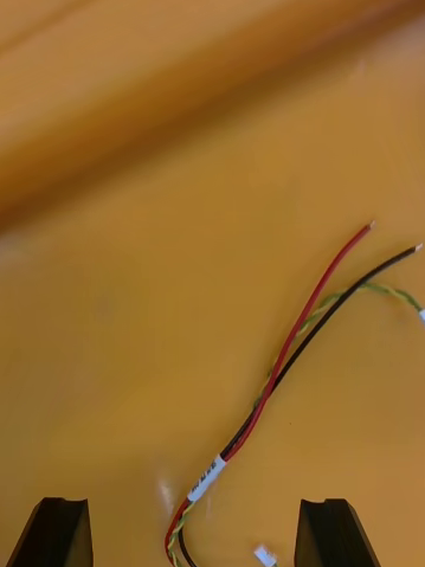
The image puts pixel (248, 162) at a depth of 15.0 cm.
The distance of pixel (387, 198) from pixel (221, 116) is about 6.0 cm.
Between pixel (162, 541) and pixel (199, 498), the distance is 2.8 cm.
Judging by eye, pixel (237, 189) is 15.3 cm from the camera.
